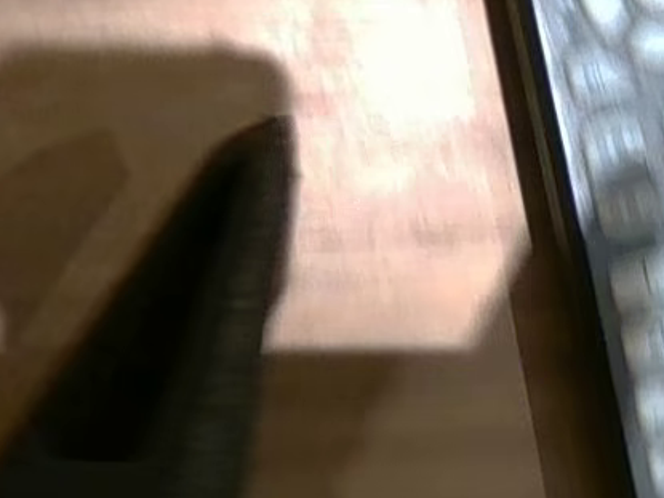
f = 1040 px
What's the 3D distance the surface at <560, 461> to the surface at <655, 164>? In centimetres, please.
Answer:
6.1
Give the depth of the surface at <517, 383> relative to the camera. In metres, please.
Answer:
0.195
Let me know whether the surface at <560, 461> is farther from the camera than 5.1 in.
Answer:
yes
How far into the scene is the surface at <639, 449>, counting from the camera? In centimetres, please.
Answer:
17.6
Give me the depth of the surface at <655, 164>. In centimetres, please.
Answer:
17.1
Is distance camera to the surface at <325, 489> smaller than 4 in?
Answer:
no
